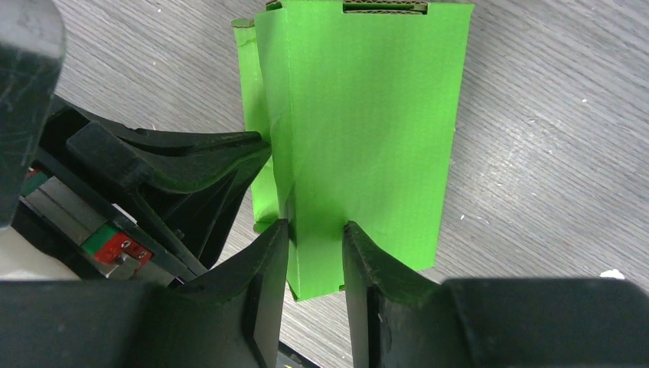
Which is at less depth: the point at (574, 254) or the point at (50, 225)?
the point at (50, 225)

Is the point at (373, 172) less than 8 centimetres out from the lens? Yes or no?
no

Can you tell how far the point at (558, 88) is from the camera?
about 15.0 centimetres

Tell me the distance between the camera and the point at (109, 148).
about 8.4 centimetres

How far off is the point at (262, 142) from whoever took this picture?
about 19.0 centimetres

